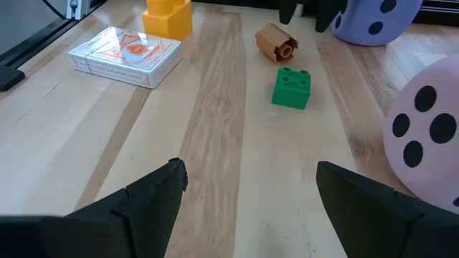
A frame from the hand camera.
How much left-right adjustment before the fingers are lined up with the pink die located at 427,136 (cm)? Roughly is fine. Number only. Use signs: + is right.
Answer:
11
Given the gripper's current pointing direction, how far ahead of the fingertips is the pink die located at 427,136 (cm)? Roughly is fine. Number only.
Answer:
4
